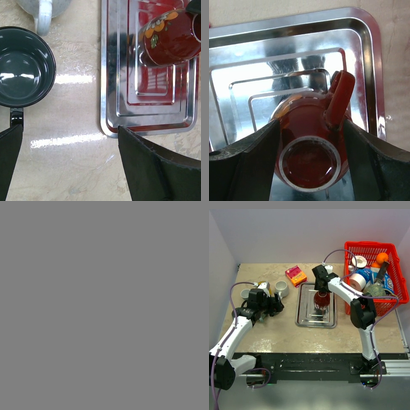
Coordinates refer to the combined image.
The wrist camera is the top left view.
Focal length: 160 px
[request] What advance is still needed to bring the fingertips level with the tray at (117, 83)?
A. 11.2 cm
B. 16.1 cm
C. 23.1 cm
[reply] B
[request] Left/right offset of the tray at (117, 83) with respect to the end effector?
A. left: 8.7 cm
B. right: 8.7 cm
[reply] B
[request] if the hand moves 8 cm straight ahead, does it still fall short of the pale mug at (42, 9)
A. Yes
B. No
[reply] A
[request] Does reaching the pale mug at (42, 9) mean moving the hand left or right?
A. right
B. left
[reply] B
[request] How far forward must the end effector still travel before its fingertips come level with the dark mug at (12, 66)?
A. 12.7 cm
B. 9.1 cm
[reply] A
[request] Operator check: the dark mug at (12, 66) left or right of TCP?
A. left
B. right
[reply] A
